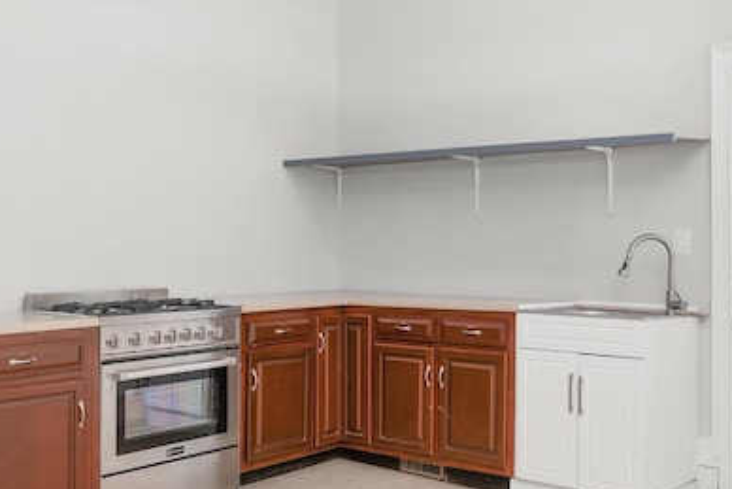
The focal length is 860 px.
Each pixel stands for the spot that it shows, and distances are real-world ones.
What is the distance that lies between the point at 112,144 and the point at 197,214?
64 cm

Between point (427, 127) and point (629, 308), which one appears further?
point (427, 127)

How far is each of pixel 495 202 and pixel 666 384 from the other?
1497 millimetres

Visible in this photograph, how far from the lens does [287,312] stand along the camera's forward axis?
14.6 feet

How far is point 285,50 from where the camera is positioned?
5337 millimetres

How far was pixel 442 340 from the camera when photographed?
171 inches

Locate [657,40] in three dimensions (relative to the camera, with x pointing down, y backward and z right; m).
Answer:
(-1.01, -4.24, 1.45)

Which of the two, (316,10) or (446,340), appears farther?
(316,10)

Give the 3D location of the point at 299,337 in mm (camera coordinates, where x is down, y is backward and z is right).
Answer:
(481, -4522, -348)

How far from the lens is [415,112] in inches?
208

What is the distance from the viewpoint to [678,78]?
4.18 m

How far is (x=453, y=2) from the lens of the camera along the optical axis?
5077mm

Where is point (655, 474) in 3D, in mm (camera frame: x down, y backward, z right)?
(996, -3717, 1254)

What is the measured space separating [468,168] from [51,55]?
2309mm

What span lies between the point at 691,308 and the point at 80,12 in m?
3.28

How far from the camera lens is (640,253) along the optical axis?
4.30m

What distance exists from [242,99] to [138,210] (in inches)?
38.8

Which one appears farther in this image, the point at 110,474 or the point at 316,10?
the point at 316,10

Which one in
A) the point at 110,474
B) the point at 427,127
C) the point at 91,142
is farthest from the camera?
the point at 427,127

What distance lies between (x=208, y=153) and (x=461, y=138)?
1.46m

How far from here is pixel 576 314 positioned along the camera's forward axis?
399 centimetres

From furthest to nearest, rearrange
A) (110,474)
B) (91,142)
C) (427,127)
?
1. (427,127)
2. (91,142)
3. (110,474)

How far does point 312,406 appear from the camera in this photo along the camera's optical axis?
4595mm
